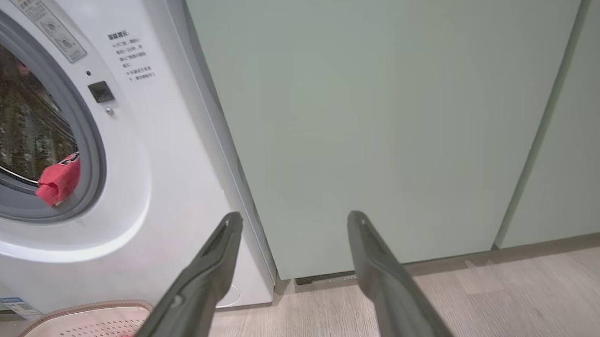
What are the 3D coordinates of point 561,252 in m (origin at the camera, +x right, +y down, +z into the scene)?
(0.601, 0.190, 0.574)

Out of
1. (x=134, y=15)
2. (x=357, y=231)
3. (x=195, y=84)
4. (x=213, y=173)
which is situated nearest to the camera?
(x=357, y=231)

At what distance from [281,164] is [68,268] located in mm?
462

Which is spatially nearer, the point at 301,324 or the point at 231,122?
the point at 231,122

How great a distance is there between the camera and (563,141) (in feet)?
1.285

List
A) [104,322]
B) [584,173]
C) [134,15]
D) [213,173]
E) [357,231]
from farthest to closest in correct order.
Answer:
[104,322] → [584,173] → [213,173] → [134,15] → [357,231]

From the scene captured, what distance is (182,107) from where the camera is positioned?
0.318 meters

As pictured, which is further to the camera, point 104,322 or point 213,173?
point 104,322

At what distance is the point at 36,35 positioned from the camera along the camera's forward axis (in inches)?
11.27

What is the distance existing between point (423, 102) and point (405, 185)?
0.422 feet

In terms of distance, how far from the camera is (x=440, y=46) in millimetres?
316

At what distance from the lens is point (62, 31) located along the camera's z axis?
0.937 ft

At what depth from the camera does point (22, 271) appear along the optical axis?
1.520ft

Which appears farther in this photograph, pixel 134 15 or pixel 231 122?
pixel 231 122

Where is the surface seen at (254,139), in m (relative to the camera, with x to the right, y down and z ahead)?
(-0.060, -0.038, 0.359)

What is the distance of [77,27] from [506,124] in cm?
53.0

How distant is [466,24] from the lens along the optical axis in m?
0.306

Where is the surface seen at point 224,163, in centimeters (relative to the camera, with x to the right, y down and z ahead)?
(-10.7, -0.6, 37.7)

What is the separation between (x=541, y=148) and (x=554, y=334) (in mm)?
348

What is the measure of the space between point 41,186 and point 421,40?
55.8 centimetres

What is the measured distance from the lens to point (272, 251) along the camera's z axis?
0.476 metres

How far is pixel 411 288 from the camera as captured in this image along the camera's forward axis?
0.227 feet

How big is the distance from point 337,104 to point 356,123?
0.125ft
